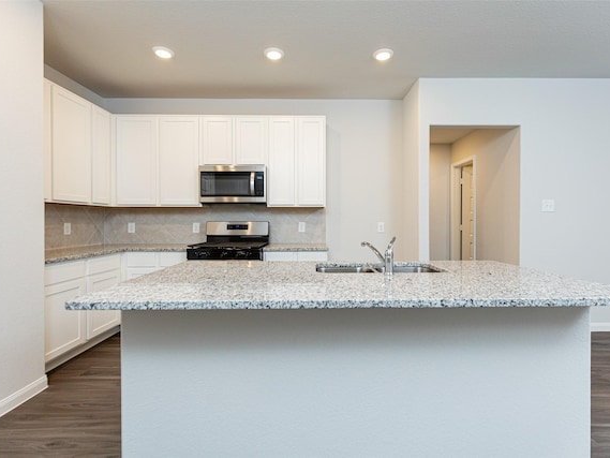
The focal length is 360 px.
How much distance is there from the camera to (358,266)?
218 cm

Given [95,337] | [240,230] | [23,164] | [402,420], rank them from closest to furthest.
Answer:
[402,420] < [23,164] < [95,337] < [240,230]

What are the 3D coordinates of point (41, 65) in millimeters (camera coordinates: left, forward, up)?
(1757, 2428, 1087)

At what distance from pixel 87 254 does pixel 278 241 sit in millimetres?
1882

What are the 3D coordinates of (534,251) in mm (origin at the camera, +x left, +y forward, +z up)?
(-2323, 3520, -228)

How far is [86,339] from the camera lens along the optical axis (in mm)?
3067

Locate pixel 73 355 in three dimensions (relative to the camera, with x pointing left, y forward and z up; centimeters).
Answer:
(193, 303, -106)

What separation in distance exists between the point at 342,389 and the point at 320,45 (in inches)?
99.6

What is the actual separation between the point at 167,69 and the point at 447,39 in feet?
8.03

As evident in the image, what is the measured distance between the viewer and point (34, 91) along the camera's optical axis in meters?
2.38

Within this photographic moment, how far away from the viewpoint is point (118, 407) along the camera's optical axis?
2.22 meters

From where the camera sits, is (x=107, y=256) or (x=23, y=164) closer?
(x=23, y=164)

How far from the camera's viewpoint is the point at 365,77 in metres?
3.47

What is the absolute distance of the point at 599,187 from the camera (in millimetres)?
3504

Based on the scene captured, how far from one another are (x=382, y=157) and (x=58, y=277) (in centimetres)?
335

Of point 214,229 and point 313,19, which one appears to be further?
point 214,229

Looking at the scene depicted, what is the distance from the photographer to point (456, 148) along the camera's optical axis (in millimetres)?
5612

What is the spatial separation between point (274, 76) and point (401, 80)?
1.26m

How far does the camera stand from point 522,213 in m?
3.52

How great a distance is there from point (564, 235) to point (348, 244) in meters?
2.22

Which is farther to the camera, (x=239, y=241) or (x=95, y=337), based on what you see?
(x=239, y=241)

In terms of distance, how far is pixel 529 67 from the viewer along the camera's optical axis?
3197 mm

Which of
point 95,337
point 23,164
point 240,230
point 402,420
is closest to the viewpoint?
point 402,420
